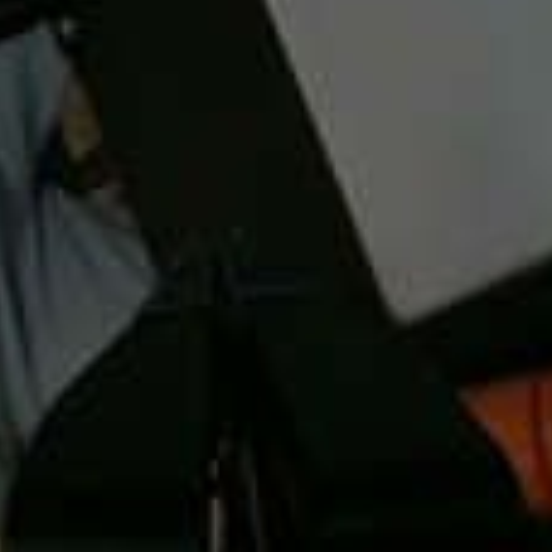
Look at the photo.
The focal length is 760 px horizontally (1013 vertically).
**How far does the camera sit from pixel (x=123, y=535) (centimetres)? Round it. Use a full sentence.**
In camera coordinates, pixel (x=123, y=535) has a depth of 7 cm.

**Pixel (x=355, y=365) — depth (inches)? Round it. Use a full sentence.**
In this image, the depth of pixel (x=355, y=365) is roughly 4 in.

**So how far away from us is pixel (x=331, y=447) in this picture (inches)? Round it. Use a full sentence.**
Measured from the camera, pixel (x=331, y=447) is 3 in away.

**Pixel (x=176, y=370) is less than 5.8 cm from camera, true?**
No

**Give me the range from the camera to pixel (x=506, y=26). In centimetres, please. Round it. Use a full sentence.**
From the lens, pixel (x=506, y=26) is about 27 cm away.

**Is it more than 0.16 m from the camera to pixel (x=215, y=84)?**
Yes

